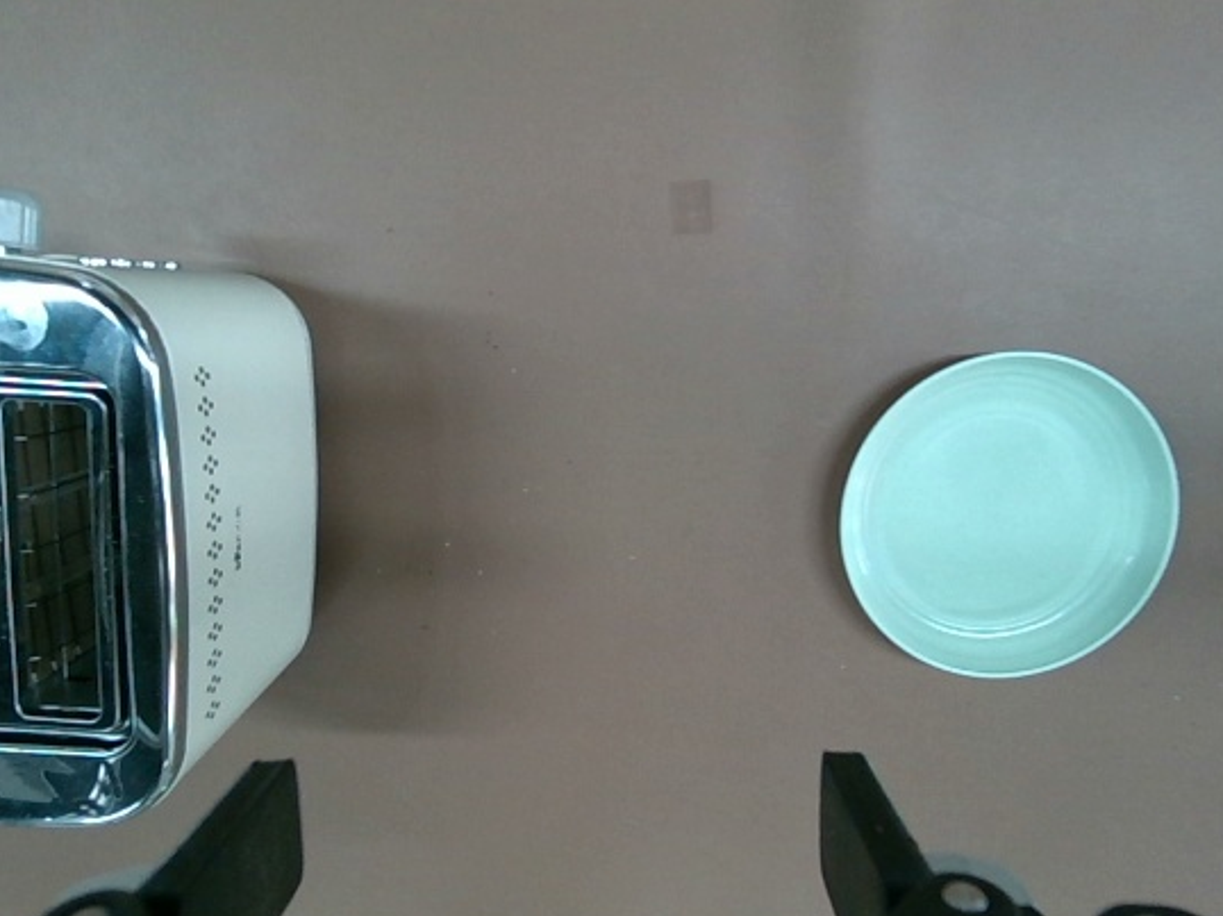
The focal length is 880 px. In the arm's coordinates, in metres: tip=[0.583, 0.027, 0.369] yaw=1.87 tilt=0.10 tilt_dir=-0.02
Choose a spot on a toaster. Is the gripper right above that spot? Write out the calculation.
Toaster: pixel (101, 519)
Spot straight below the gripper: (623, 433)
Gap right in the image ≈ -0.212 m
Gap up in the image ≈ -0.003 m
Image right, in the arm's axes = (cos(yaw), sin(yaw)) = (cos(1.87), sin(1.87)) = (-0.295, 0.956)
Image up, in the arm's axes = (-sin(yaw), cos(yaw)) = (-0.956, -0.295)
Move = gap right × image right + gap up × image up = -0.212 × (-0.295, 0.956) + (-0.003) × (-0.956, -0.295) = (0.065, -0.202) m
Target = tip + move = (0.583, 0.027) + (0.065, -0.202) = (0.648, -0.175) m
Distance to move = √(0.065² + (-0.202)²) = 0.212 m
Lined up (within 0.02 m)? 0.212 ≥ 0.02, so no
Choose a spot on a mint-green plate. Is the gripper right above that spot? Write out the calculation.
Mint-green plate: pixel (1010, 503)
Spot straight below the gripper: (623, 433)
Gap right in the image ≈ 0.234 m
Gap up in the image ≈ -0.045 m
Image right, in the arm's axes = (cos(yaw), sin(yaw)) = (cos(1.87), sin(1.87)) = (-0.295, 0.956)
Image up, in the arm's axes = (-sin(yaw), cos(yaw)) = (-0.956, -0.295)
Move = gap right × image right + gap up × image up = 0.234 × (-0.295, 0.956) + (-0.045) × (-0.956, -0.295) = (-0.026, 0.237) m
Target = tip + move = (0.583, 0.027) + (-0.026, 0.237) = (0.557, 0.264) m
Distance to move = √((-0.026)² + 0.237²) = 0.238 m
Lined up (within 0.02 m)? 0.238 ≥ 0.02, so no
